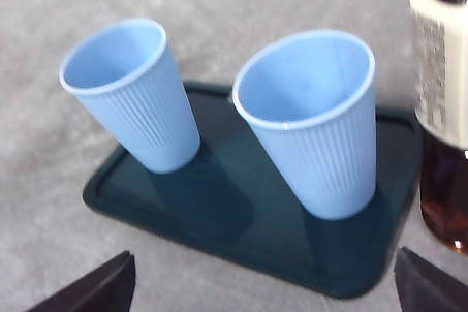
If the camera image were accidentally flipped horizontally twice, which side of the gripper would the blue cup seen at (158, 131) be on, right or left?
Left

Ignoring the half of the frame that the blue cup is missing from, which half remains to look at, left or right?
Left

